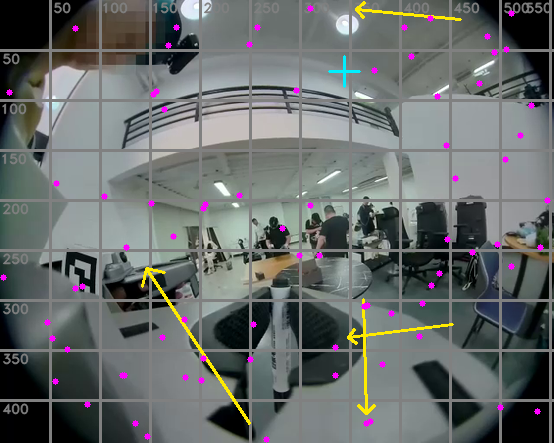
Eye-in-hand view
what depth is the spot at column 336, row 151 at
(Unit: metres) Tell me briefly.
2.91 meters or so.
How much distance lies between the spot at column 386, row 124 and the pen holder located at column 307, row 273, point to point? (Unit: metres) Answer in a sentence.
I'd say 4.47 meters.
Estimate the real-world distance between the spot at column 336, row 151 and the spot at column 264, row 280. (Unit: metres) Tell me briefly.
~3.27 meters
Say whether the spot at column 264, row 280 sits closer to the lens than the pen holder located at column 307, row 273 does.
no
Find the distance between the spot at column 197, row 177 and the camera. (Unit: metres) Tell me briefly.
Estimated at 2.92 meters.
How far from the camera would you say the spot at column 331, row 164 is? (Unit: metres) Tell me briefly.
Estimated at 3.73 meters.
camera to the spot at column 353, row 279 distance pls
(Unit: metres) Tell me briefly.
Looks like 0.87 meters.
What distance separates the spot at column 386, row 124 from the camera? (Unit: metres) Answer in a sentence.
The camera is 2.53 meters from the spot at column 386, row 124.
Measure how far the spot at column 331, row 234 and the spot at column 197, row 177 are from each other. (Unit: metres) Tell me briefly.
About 3.31 meters, straight-line.
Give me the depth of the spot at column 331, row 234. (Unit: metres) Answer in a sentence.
The camera is 1.91 meters from the spot at column 331, row 234.
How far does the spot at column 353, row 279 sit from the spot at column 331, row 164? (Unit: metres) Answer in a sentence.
They're about 3.76 meters apart.
